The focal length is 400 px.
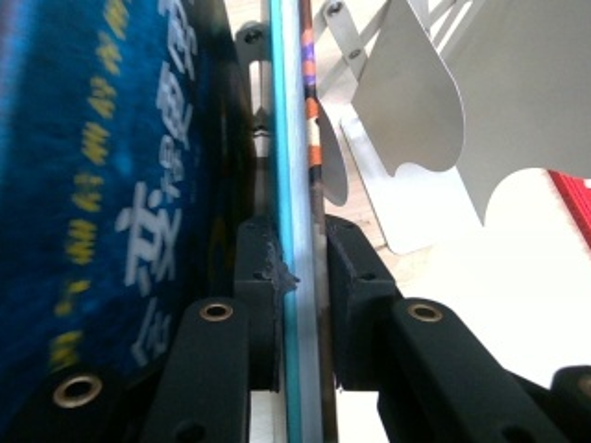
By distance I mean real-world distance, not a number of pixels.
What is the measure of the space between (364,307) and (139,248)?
0.182ft

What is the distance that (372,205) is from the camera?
1.174 ft

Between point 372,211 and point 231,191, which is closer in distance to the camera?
point 231,191

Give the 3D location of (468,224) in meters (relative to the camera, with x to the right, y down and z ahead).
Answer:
(0.148, 0.002, 0.360)

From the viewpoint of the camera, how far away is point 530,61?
0.25 meters

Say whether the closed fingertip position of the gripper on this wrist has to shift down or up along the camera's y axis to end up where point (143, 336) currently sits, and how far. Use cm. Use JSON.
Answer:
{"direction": "down", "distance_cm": 2.2}

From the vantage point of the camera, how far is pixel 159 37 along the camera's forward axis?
10.6 cm

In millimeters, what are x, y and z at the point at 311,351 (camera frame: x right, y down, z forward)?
(3, 28, 85)

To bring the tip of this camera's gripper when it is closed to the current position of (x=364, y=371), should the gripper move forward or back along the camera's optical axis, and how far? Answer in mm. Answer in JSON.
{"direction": "back", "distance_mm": 34}

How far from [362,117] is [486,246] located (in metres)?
0.15

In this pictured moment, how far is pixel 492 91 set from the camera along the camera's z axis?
0.964ft

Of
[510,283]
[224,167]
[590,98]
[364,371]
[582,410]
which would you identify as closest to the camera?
[582,410]

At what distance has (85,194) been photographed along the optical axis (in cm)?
7.2

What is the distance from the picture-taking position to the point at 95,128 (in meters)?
0.07

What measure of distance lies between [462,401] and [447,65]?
1.075ft

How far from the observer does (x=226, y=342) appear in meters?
0.06

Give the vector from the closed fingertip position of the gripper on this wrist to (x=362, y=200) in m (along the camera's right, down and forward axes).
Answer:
(0.059, -0.026, 0.245)

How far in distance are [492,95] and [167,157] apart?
10.31 inches

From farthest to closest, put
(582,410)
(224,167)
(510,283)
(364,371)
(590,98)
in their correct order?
(510,283), (590,98), (224,167), (364,371), (582,410)

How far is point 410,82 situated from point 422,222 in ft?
0.46

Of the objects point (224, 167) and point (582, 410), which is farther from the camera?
point (224, 167)

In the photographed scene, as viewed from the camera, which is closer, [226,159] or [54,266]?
[54,266]

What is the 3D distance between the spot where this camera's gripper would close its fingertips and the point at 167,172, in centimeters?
4.3

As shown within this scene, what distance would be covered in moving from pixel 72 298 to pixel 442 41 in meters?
0.33

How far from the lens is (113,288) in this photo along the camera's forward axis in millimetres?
84

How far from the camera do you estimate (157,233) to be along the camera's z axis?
0.11 m

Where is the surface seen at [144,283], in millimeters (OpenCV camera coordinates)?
(-39, 16, 100)
